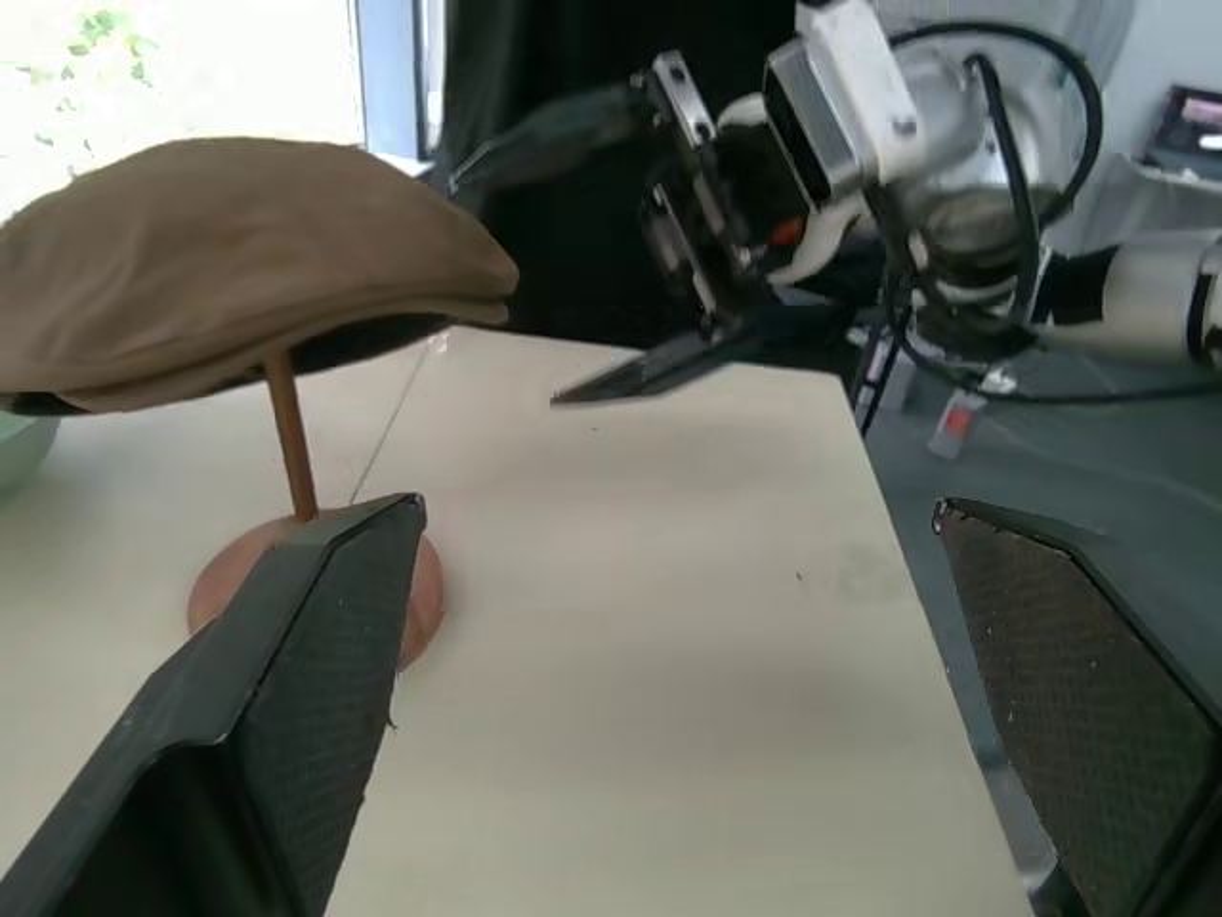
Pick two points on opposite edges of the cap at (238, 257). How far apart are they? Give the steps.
True size ≈ 8.9 cm
Endpoints: (209, 138), (265, 364)
Size in pixels = √((265 - 209)² + (364 - 138)²) = 233 px
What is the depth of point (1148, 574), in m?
0.071
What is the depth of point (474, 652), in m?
0.412
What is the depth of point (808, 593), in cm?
48.3
